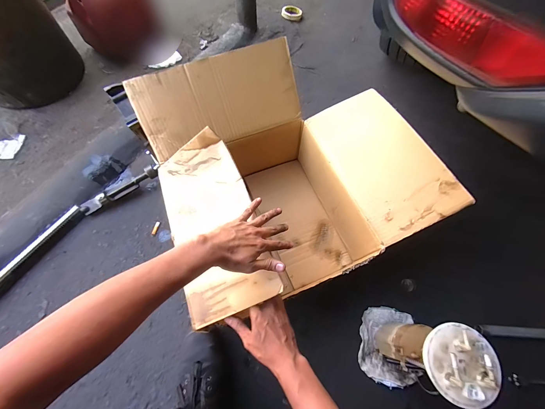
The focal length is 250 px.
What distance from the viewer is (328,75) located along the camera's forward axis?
43.32 inches

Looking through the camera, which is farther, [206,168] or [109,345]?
[206,168]

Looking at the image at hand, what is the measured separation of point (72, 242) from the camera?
0.774 metres

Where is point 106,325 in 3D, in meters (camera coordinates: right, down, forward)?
(-0.186, 0.136, 0.277)

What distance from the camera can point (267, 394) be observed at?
0.636 m

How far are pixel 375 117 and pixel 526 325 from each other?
781mm

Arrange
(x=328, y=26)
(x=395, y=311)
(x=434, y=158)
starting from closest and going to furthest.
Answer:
1. (x=434, y=158)
2. (x=395, y=311)
3. (x=328, y=26)

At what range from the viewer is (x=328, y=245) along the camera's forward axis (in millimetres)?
768

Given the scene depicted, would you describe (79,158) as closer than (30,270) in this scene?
No

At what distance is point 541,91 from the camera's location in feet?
0.790

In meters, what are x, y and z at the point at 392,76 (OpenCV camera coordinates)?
(0.496, -0.527, 1.018)

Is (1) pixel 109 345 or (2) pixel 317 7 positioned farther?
(2) pixel 317 7

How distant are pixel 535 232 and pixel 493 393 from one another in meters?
0.594

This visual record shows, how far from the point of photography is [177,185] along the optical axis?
0.607 meters

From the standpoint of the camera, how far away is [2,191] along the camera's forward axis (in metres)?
0.839

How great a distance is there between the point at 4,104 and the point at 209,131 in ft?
3.376

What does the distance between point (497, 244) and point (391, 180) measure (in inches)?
23.38

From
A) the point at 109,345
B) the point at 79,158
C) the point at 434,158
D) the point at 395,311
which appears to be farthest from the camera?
the point at 79,158

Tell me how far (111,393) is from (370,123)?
947 millimetres

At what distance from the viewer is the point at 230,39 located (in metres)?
1.099

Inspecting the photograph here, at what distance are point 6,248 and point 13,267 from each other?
60mm

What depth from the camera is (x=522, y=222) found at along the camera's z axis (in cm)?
78.0

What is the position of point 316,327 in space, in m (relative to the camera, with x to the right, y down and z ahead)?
(0.127, 0.351, 0.706)
